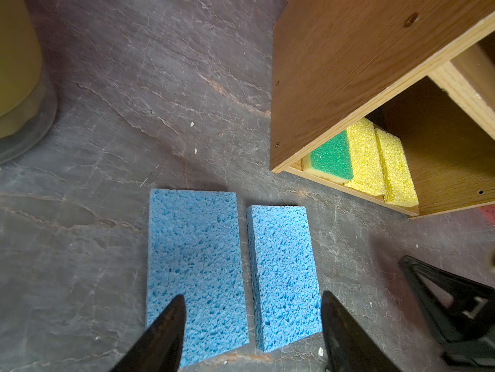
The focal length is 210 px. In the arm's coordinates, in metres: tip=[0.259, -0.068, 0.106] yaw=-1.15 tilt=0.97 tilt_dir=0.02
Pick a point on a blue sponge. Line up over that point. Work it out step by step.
Blue sponge: at (195, 256)
Where the gripper would land: (196, 295)
Offset right in the image: about -0.003 m
Offset up in the image: about 0.027 m
Image right, in the arm's axes = (cos(yaw), sin(yaw)) = (cos(-1.15), sin(-1.15)) = (0.408, -0.913)
Image up, in the arm's axes = (-sin(yaw), cos(yaw)) = (0.913, 0.408)
Move = offset right * image right + offset up * image up = -0.003 * (0.408, -0.913) + 0.027 * (0.913, 0.408) = (0.023, 0.014) m
Goal = tip + move = (0.259, -0.068) + (0.023, 0.014) = (0.282, -0.054) m
Distance to move = sqrt(0.023^2 + 0.014^2) = 0.027 m
Lined up already (within 0.02 m)? 0.027 >= 0.02, so no
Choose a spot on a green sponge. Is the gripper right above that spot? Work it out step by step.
Green sponge: at (327, 163)
Where the gripper would land: (196, 295)
Offset right in the image: about 0.139 m
Offset up in the image: about 0.131 m
Image right, in the arm's axes = (cos(yaw), sin(yaw)) = (cos(-1.15), sin(-1.15)) = (0.408, -0.913)
Image up, in the arm's axes = (-sin(yaw), cos(yaw)) = (0.913, 0.408)
Move = offset right * image right + offset up * image up = 0.139 * (0.408, -0.913) + 0.131 * (0.913, 0.408) = (0.176, -0.073) m
Goal = tip + move = (0.259, -0.068) + (0.176, -0.073) = (0.435, -0.141) m
Distance to move = sqrt(0.176^2 + (-0.073)^2) = 0.191 m
Lined up (within 0.02 m)? 0.191 >= 0.02, so no
